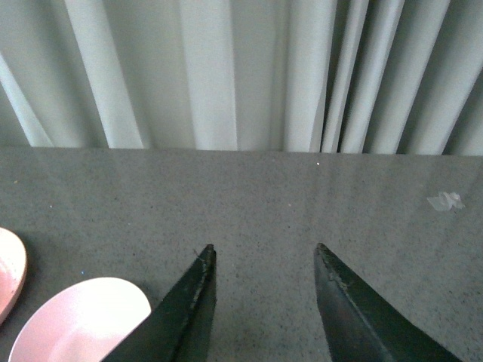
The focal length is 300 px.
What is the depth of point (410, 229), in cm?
42.6
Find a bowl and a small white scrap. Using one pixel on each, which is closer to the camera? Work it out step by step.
Bowl: pixel (79, 320), depth: about 31.0 cm
Small white scrap: pixel (445, 200), depth: about 47.8 cm
Comparison: 31.0 < 47.8
Closer: bowl
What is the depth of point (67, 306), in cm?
30.5
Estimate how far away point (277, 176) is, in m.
0.54
